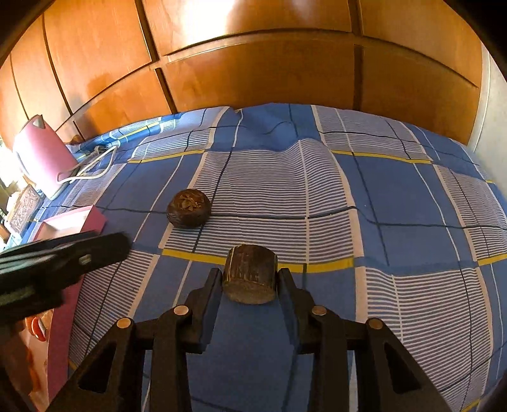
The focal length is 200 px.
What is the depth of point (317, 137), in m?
0.228
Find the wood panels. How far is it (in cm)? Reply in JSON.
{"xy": [260, 73], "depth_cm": 28.0}
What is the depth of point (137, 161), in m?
0.290
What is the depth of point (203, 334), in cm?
6.8
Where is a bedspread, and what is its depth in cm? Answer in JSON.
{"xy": [395, 196], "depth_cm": 15.9}
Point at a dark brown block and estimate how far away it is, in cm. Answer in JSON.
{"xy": [250, 274], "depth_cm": 10.3}
